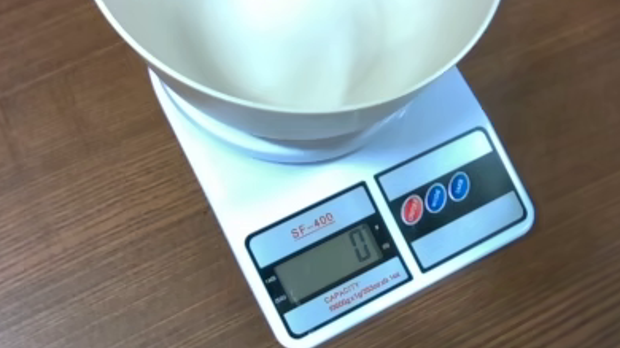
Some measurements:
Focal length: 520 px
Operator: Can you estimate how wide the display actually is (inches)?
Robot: 0.8 in.
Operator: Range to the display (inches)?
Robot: 10.1 in.
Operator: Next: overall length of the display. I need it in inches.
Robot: 2.0 in.
